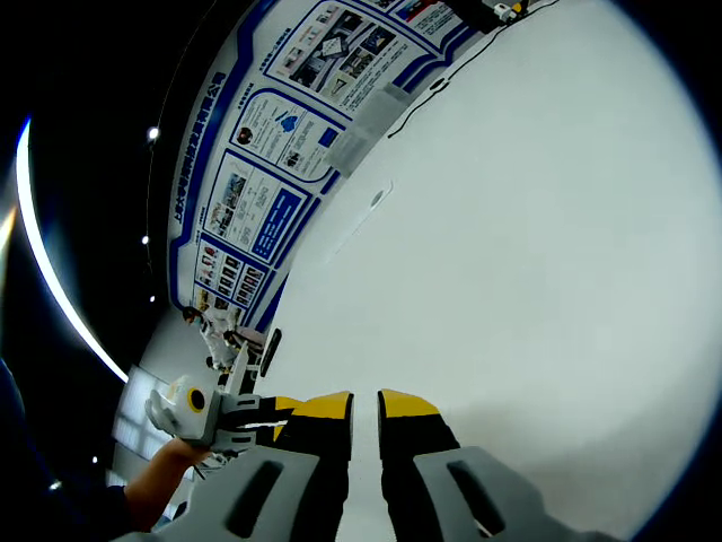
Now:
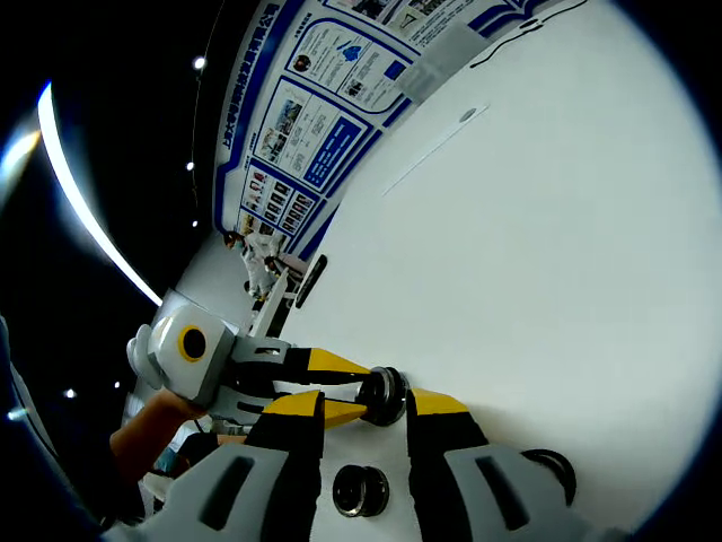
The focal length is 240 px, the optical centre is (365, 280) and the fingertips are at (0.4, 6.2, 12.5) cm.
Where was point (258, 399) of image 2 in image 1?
[247, 433]
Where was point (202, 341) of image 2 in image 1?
[202, 398]
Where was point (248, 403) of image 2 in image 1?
[240, 437]
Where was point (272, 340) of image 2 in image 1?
[248, 395]
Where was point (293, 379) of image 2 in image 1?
[266, 420]
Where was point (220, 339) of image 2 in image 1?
[212, 397]
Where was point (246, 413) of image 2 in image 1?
[240, 444]
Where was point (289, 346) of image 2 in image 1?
[260, 397]
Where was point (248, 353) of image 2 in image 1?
[232, 406]
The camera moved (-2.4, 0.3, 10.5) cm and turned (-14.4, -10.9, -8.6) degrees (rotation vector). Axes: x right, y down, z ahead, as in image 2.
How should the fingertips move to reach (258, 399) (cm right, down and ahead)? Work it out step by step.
Same point in image 1: (247, 433)
Lens distortion: too large to triangulate
Estimated depth ~ 15.3 cm
Right of the camera ~ -8.1 cm
Down from the camera ~ 9.0 cm
From the fingertips = (right, down, depth) - fingertips = (-8.1, 9.0, 15.3) - (0.4, 6.2, 12.5) = (-8.5, 2.8, 2.8) cm
Would the fingertips close on that exact spot? no
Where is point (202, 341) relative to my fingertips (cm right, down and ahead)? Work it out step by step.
Same point in image 1: (202, 398)
Lens distortion: too large to triangulate
Estimated depth ~ 15.0 cm
Right of the camera ~ -12.7 cm
Down from the camera ~ 4.7 cm
From the fingertips = (right, down, depth) - fingertips = (-12.7, 4.7, 15.0) - (0.4, 6.2, 12.5) = (-13.1, -1.5, 2.5) cm
Would the fingertips close on that exact spot? no
